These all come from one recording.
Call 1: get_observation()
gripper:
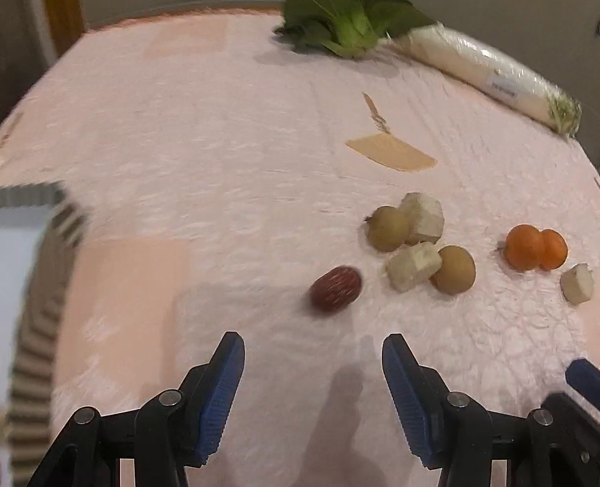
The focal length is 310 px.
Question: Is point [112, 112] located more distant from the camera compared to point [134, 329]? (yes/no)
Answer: yes

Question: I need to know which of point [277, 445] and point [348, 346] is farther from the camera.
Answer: Point [348, 346] is the more distant one.

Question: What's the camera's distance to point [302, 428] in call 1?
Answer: 4.7 inches.

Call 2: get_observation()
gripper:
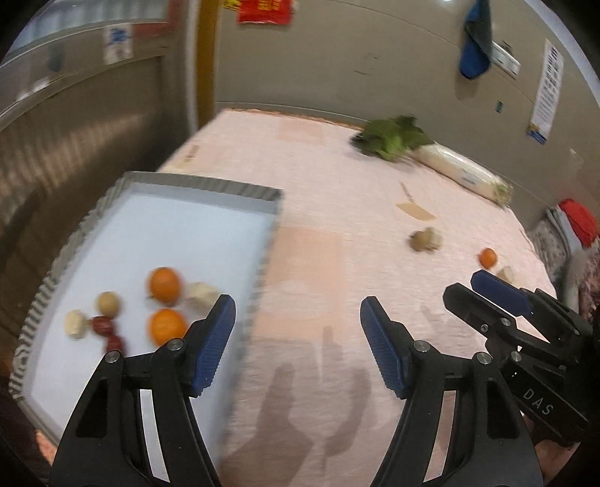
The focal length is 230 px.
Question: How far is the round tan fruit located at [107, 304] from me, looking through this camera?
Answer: Its depth is about 5.9 inches.

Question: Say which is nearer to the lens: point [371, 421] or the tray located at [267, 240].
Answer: Point [371, 421] is nearer the lens.

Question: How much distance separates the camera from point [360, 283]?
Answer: Its depth is about 9.1 inches.

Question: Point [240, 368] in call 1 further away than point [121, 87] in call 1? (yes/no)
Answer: no

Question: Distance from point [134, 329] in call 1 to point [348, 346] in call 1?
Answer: ~4.3 inches

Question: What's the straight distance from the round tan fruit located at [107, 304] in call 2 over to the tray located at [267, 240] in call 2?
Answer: About 7.0 inches.

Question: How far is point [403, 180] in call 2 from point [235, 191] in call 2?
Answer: Best guess: 12.6 inches.

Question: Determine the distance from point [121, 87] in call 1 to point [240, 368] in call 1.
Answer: I get 11.5 inches.

